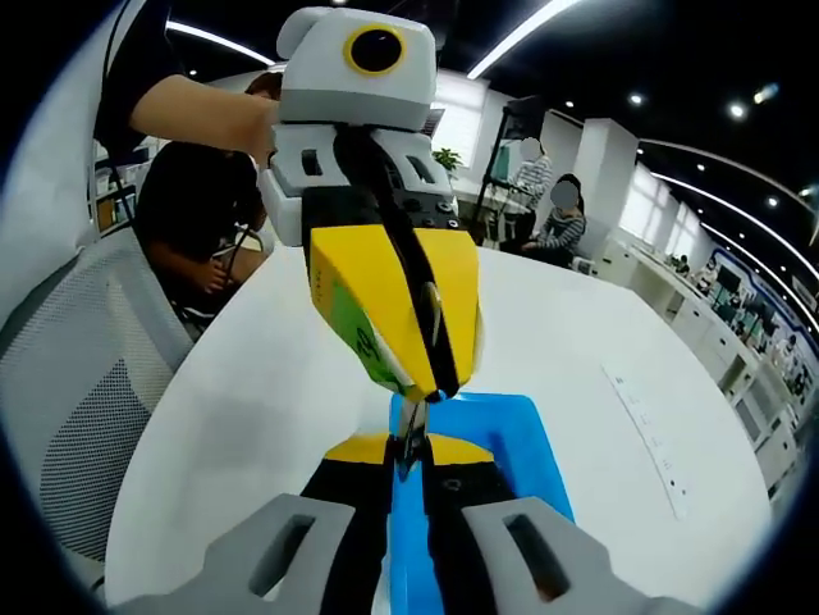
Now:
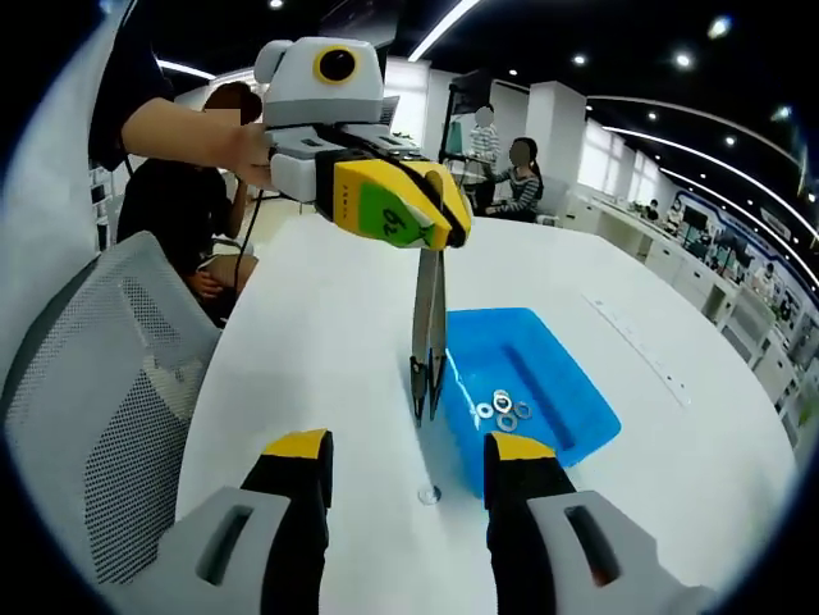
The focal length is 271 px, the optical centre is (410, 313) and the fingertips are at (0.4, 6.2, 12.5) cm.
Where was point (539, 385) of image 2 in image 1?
[517, 491]
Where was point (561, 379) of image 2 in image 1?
[541, 493]
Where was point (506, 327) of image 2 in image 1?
[499, 415]
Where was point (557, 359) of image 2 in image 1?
[544, 472]
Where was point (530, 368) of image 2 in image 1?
[512, 466]
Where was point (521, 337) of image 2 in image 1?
[512, 430]
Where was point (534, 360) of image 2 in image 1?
[518, 461]
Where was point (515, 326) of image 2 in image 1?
[509, 417]
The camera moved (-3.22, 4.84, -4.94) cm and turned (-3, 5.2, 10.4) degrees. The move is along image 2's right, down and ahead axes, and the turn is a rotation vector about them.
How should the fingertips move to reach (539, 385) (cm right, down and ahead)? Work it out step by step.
Match in image 1: (517, 491)
Lens distortion: too large to triangulate
Depth: about 24.1 cm
Right of the camera: about 12.8 cm
Down from the camera: about 7.1 cm
From the fingertips = (right, down, depth) - fingertips = (12.8, 7.1, 24.1) - (0.4, 6.2, 12.5) = (12.4, 0.9, 11.6) cm
Between the fingers? no
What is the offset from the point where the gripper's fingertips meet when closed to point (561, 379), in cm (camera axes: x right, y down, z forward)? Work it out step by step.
Match in image 1: (541, 493)
Lens distortion: too large to triangulate
Depth: about 21.6 cm
Right of the camera: about 13.8 cm
Down from the camera: about 6.1 cm
From the fingertips = (right, down, depth) - fingertips = (13.8, 6.1, 21.6) - (0.4, 6.2, 12.5) = (13.4, -0.1, 9.1) cm
Between the fingers? no
